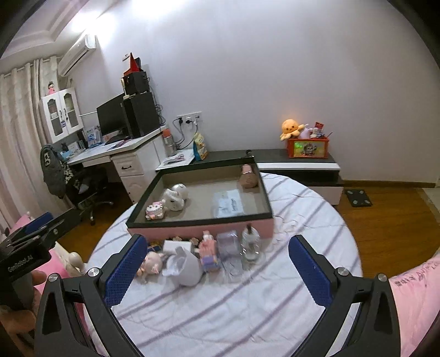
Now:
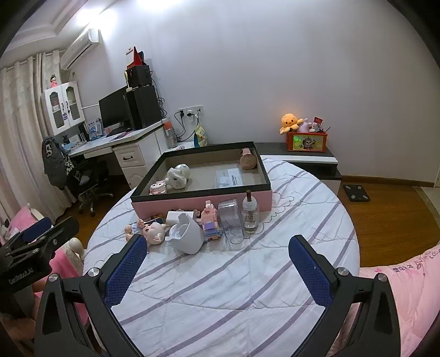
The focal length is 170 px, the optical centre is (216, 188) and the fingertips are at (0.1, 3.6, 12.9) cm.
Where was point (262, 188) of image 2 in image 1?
[262, 217]
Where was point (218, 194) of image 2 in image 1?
[216, 223]
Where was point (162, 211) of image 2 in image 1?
[160, 238]
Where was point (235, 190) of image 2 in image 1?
[235, 220]
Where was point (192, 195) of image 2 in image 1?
[189, 224]
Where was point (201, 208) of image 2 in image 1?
[199, 237]
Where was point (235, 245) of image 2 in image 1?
[235, 277]
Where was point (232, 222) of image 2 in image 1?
[232, 252]
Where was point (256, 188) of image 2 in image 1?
[256, 217]
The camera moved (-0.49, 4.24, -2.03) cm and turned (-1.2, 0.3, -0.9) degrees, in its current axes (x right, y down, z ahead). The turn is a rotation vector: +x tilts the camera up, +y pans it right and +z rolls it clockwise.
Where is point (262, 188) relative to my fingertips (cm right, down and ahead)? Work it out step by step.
Same point in image 1: (262, 217)
Lens distortion: small
With the camera's turn undone = (262, 217) rotated by (1.2, -0.3, 0.9) degrees = (260, 214)
Disparity in y = 214 - 188 = 26 px
Pixels from centre = 214 - 188 = 26 px
Depth = (focal length * move down - pixels from centre * move ahead) / disparity = (170 * 4.24 - 26 * (-2.03)) / 26 = (720.8 - (-52.78)) / 26 = 773.58 / 26 = 29.8 cm
Right of the camera ≈ 8.2 cm
Down from the camera ≈ 0.1 cm
From the fingertips = (right, down, depth) - fingertips = (8.2, 0.1, 29.8) - (0.1, 3.6, 12.9) = (8.1, -3.5, 16.9) cm
Would the fingertips close on that exact spot? no
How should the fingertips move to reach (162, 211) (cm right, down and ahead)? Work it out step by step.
Same point in image 1: (160, 238)
Lens distortion: too large to triangulate
Estimated depth ≈ 32.9 cm
Right of the camera ≈ -10.8 cm
Down from the camera ≈ 4.7 cm
From the fingertips = (right, down, depth) - fingertips = (-10.8, 4.7, 32.9) - (0.1, 3.6, 12.9) = (-10.9, 1.1, 20.0) cm
Would the fingertips close on that exact spot? no
